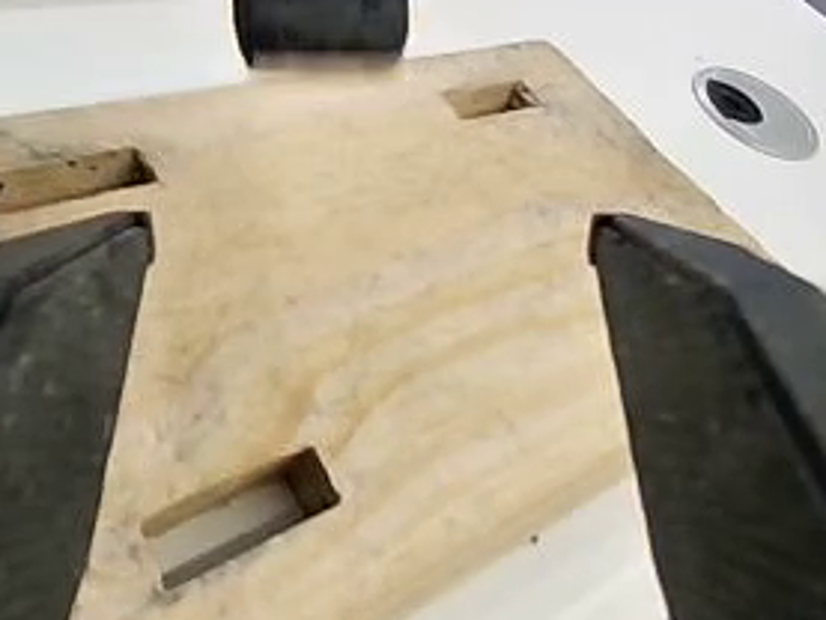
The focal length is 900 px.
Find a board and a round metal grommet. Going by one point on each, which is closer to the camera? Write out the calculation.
Board: at (371, 335), depth ≈ 19.9 cm
Round metal grommet: at (755, 114), depth ≈ 38.3 cm
Compare the depths: 19.9 < 38.3
Closer to the camera: board
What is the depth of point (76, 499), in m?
0.083
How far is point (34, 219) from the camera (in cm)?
19.3
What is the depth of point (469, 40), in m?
0.350
